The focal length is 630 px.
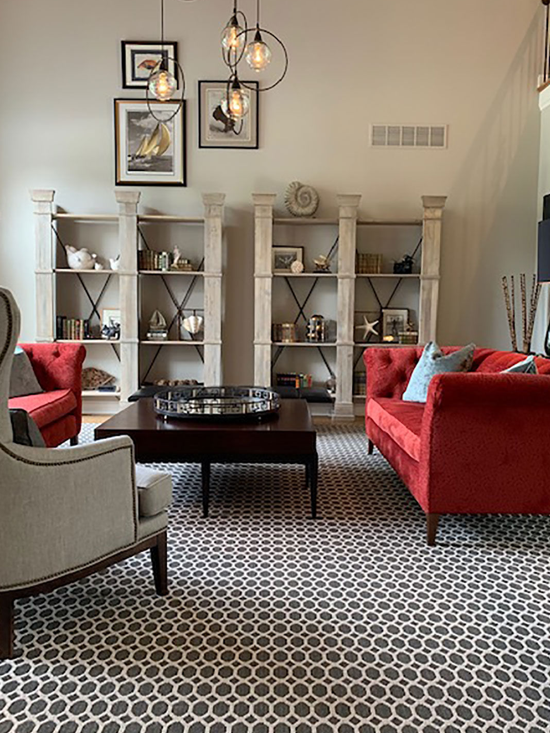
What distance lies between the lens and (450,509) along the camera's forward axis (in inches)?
114

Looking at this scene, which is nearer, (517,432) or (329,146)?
(517,432)

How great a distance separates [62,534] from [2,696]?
47 centimetres

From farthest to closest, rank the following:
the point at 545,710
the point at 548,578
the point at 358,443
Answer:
1. the point at 358,443
2. the point at 548,578
3. the point at 545,710

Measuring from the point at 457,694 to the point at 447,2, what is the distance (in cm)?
641

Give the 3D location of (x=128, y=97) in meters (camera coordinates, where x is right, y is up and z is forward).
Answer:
(-1.46, 2.69, 6.30)

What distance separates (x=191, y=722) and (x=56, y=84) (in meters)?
6.28

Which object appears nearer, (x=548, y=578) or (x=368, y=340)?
(x=548, y=578)

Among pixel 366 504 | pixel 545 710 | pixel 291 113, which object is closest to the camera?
pixel 545 710

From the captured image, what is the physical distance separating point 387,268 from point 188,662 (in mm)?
5054

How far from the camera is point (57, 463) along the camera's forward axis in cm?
198

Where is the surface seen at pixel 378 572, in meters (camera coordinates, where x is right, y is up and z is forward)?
(0.44, -0.87, 2.63)

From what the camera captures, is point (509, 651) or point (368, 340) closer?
point (509, 651)

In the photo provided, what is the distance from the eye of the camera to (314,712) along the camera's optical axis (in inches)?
66.8

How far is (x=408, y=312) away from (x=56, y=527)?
498 centimetres

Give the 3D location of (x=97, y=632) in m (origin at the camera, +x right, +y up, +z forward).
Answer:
(-0.59, -0.89, 2.09)

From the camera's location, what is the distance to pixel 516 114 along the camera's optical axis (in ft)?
20.6

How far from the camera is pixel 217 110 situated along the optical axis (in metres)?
6.27

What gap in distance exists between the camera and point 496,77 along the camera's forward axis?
6236 millimetres

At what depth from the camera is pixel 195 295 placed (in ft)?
21.1

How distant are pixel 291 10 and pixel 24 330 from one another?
4.18 metres

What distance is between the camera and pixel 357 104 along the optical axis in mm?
6277

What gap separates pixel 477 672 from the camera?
6.20 ft
